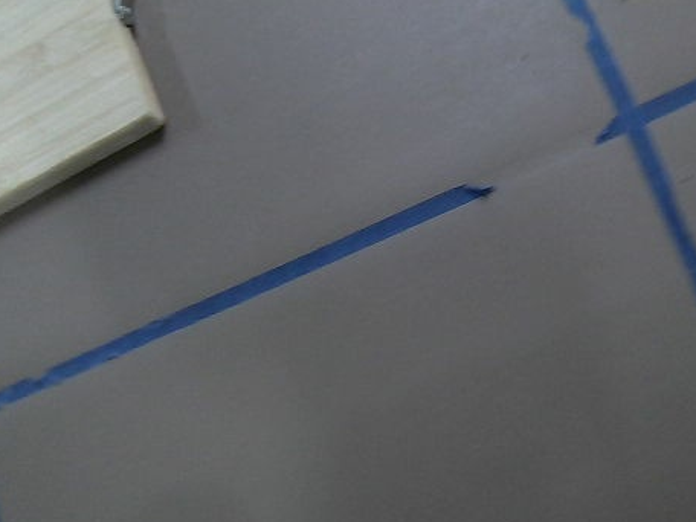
point (695, 296) z distance from camera (millimetres): 323
point (524, 69) depth from viewpoint (millimetres): 356
point (574, 19) depth value (millimetres): 353
distance point (231, 23) to point (663, 484) (millimetres): 327
farthest of point (663, 484) and point (167, 3): point (167, 3)
